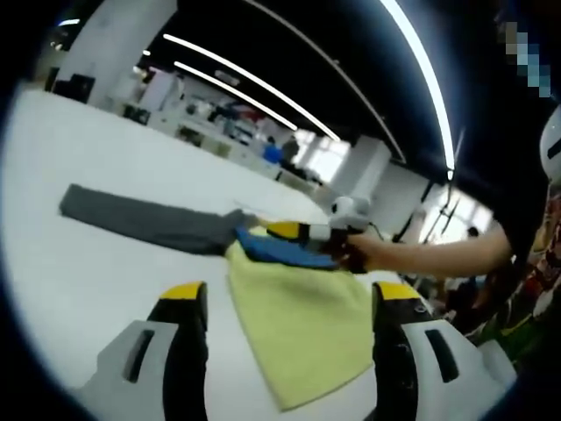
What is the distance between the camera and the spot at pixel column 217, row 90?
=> 4.79 m
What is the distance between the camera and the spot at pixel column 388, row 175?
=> 4.60 m
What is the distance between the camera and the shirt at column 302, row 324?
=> 0.23 m
